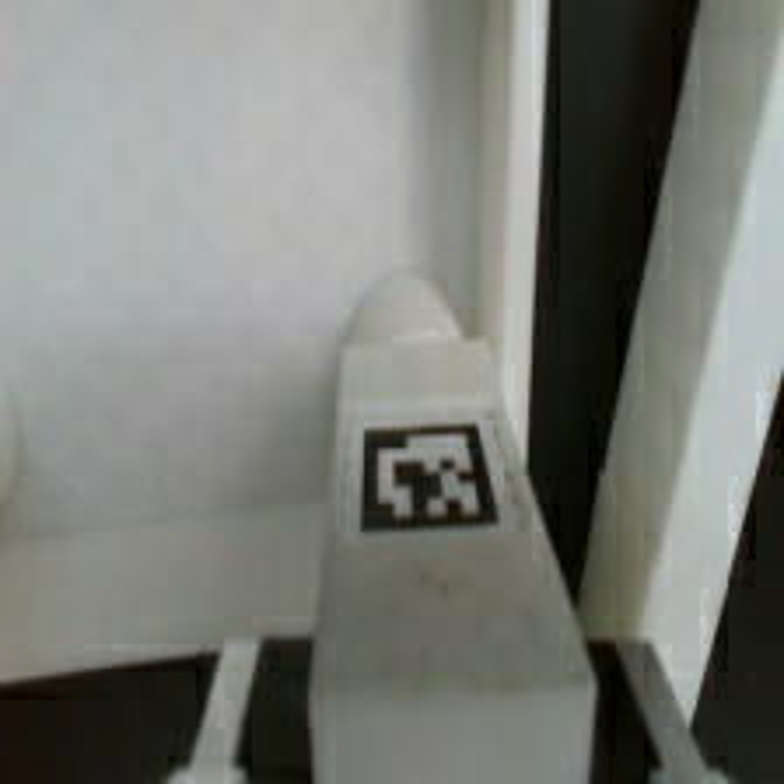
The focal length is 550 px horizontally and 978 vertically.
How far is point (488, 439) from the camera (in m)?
0.089
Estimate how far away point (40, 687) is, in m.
0.164
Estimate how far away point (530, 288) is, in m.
0.122
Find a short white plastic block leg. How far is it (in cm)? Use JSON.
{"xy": [449, 649], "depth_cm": 6.5}
